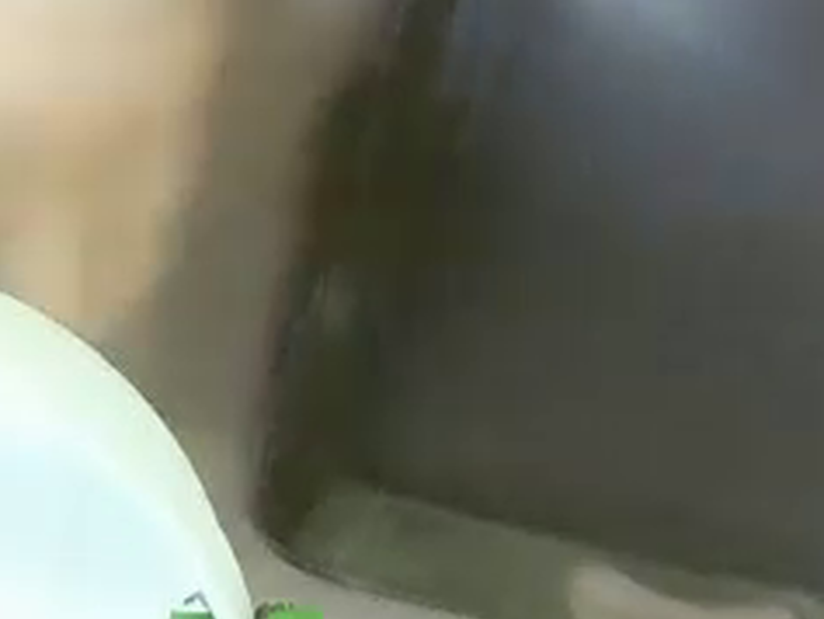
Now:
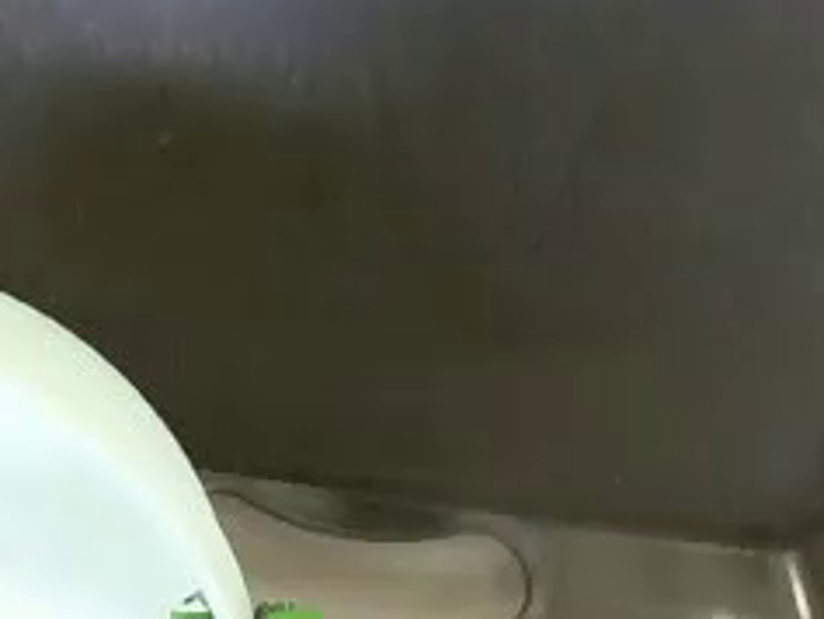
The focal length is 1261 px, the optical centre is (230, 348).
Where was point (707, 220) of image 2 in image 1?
out of view
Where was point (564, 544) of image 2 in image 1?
out of view
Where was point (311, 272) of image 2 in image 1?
[699, 402]
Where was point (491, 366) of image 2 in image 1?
[808, 478]
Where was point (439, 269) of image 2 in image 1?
[787, 406]
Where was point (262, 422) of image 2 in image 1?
[639, 508]
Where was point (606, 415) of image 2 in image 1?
out of view
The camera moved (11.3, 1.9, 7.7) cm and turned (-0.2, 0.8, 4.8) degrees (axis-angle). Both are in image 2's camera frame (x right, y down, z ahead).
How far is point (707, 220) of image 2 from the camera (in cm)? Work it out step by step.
Same point in image 1: out of view, so can't triangulate
Depth by eye: about 26.0 cm
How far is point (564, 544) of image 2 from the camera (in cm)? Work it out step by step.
Same point in image 1: out of view, so can't triangulate
Depth by eye: about 29.1 cm
